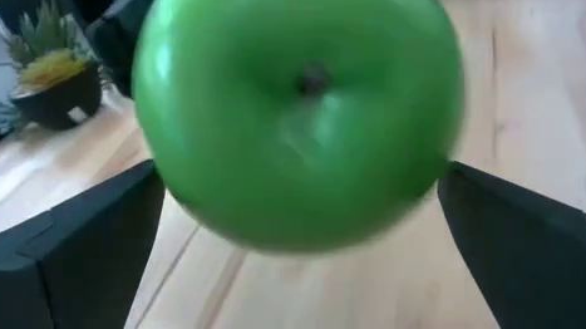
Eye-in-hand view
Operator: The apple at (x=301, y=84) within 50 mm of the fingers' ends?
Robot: Yes
